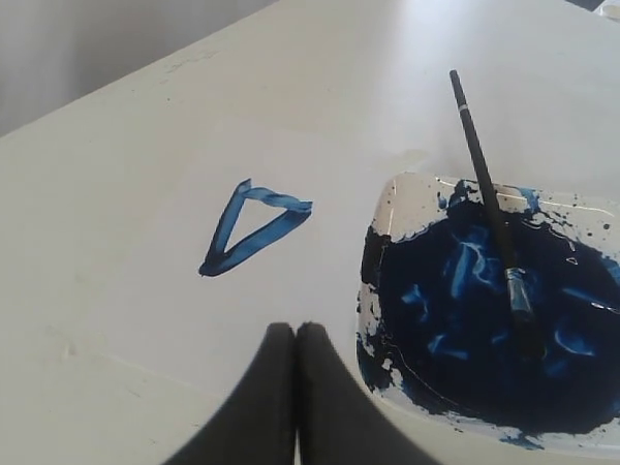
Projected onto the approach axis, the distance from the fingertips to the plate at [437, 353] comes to 232 mm.
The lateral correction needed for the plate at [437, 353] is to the right.
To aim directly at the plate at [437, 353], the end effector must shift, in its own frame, down.
